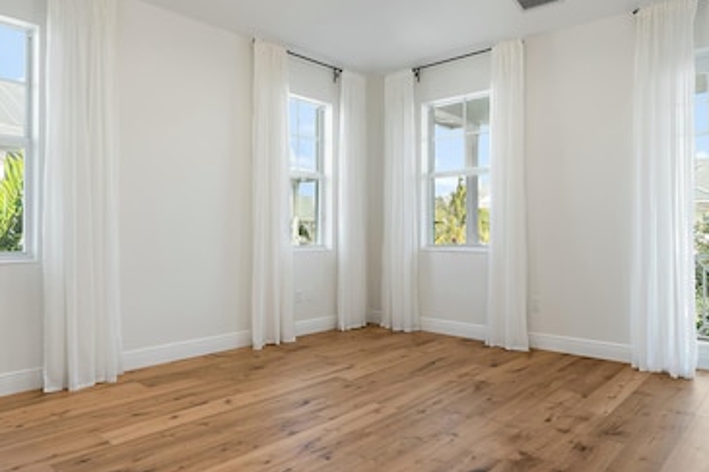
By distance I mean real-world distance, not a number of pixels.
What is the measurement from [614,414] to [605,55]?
2.93 metres

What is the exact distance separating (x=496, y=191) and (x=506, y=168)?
9.3 inches

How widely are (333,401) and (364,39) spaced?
330 cm

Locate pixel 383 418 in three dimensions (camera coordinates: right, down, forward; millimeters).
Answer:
(174, 1037, 2922)

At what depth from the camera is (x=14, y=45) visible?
356cm

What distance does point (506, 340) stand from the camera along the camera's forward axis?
462 centimetres

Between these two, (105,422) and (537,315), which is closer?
(105,422)

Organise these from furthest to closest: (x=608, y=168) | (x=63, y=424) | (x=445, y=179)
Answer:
1. (x=445, y=179)
2. (x=608, y=168)
3. (x=63, y=424)

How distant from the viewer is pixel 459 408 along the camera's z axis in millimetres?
3067

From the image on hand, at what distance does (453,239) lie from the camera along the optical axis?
544 centimetres

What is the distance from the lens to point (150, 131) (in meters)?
4.13

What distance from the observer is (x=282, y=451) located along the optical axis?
250cm

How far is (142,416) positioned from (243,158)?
98.2 inches

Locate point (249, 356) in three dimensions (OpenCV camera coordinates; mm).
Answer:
(-884, 1021, 4404)

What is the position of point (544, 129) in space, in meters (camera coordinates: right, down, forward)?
(1.75, -0.98, 4.56)

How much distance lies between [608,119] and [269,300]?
342 cm

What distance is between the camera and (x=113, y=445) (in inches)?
102

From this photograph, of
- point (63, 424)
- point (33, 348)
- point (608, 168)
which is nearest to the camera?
point (63, 424)

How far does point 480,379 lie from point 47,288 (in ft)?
10.0

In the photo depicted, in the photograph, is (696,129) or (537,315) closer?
(696,129)

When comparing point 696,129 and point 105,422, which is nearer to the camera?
point 105,422

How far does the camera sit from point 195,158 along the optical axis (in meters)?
4.42

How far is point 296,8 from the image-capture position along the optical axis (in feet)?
13.6
